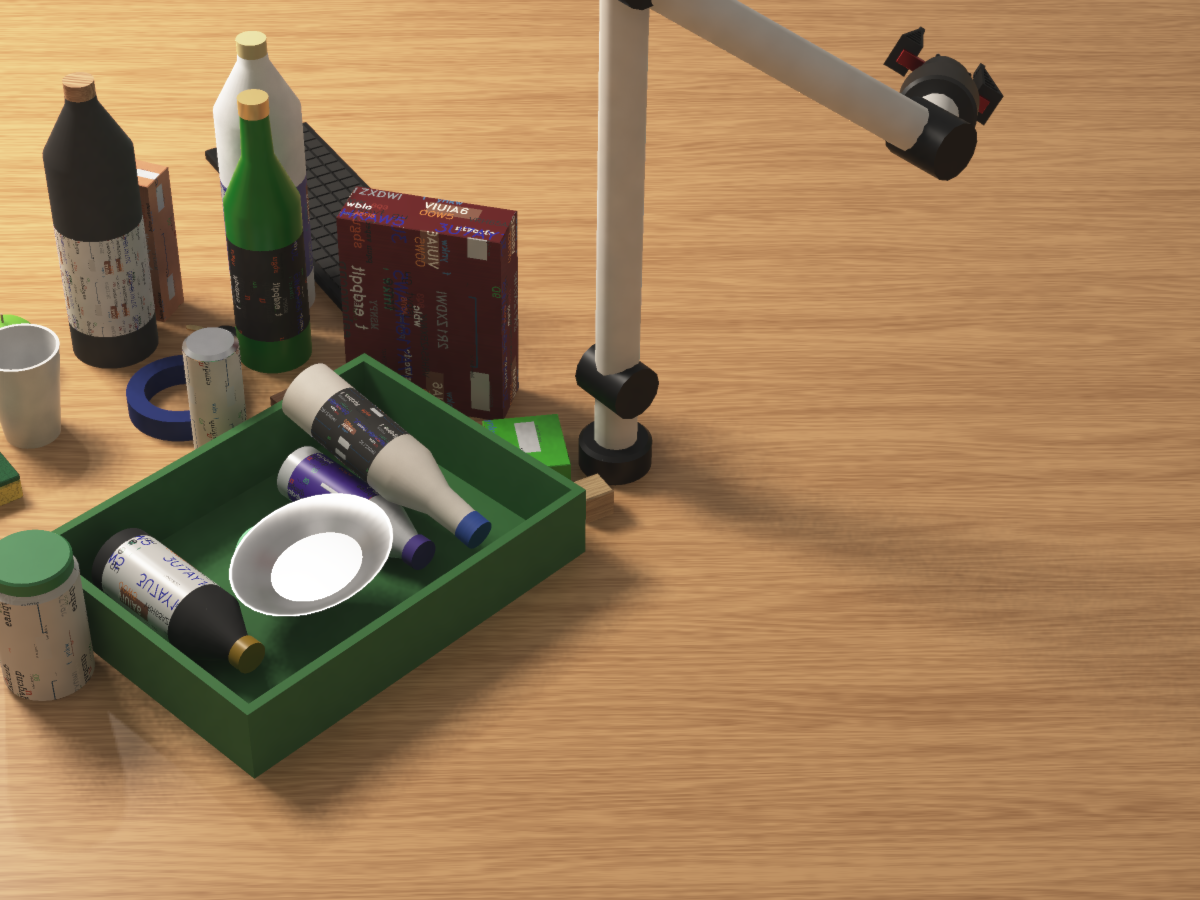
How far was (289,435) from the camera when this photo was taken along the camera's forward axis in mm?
2215

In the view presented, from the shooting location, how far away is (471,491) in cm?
220.8

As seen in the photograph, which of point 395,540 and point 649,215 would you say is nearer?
point 395,540

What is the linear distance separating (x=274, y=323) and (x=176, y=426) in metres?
0.149

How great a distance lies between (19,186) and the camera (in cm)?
262.3

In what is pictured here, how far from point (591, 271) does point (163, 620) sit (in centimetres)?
71.8

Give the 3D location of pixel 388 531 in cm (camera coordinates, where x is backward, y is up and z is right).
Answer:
(-202.5, -7.2, -18.6)

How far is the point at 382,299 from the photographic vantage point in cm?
223.9

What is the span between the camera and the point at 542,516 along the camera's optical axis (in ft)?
6.792

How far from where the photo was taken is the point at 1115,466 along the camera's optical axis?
2258 millimetres

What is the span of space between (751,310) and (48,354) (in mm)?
732

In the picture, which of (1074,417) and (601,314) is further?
(1074,417)

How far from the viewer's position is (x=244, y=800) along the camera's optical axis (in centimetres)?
189.9

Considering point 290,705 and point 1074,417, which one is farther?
point 1074,417

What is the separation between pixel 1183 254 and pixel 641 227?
781 millimetres

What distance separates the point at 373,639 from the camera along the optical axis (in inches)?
76.98

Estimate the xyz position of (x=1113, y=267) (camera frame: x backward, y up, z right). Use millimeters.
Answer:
(-2529, 201, 564)
